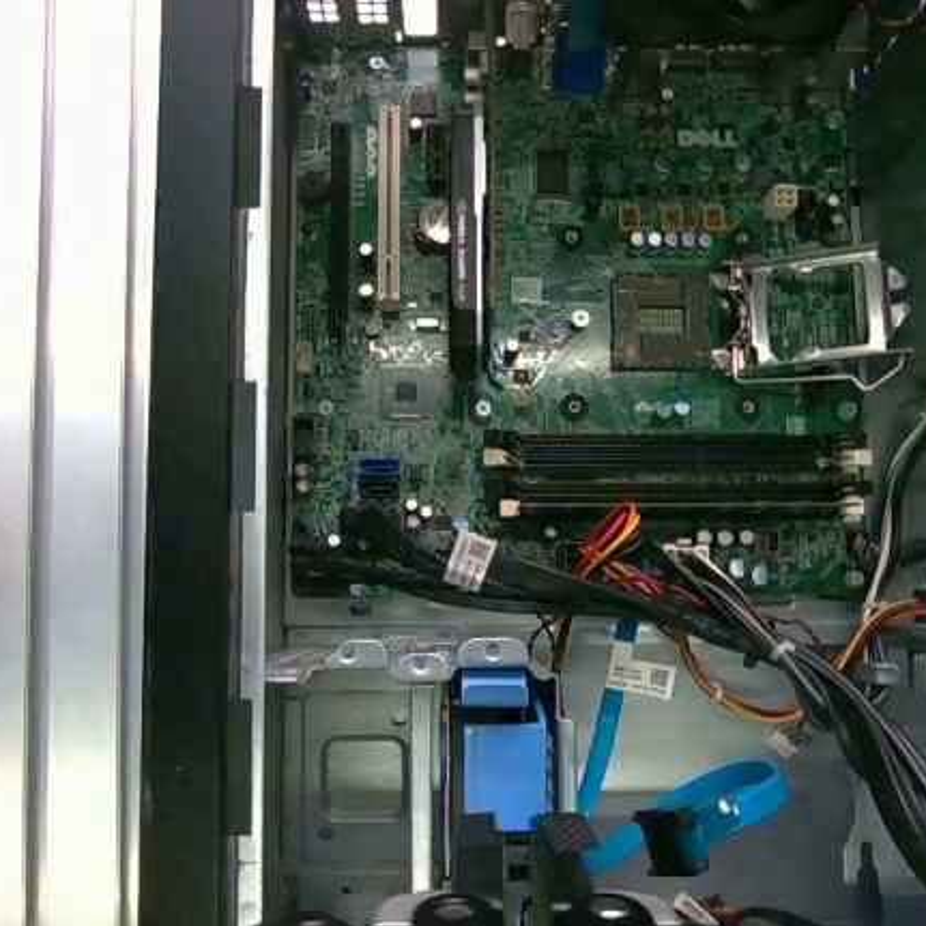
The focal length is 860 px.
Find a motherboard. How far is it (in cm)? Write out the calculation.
Location: (641, 282)
Edges: (576, 546), (586, 84)
Span in pixels = sqrt((586 - 576)**2 + (546 - 84)**2) = 462 px
Real span ~ 20.5 cm
Depth = focal length * real span / span in pixels = 860 * 20.5 / 462 = 38.2 cm
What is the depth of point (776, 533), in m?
0.353
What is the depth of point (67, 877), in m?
0.361
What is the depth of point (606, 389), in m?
0.364
